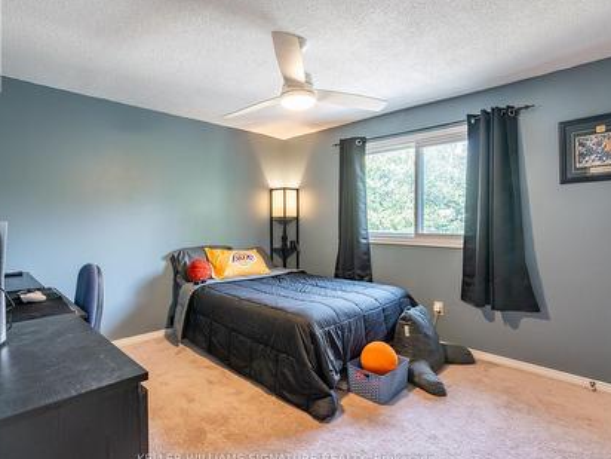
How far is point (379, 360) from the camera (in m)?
2.34
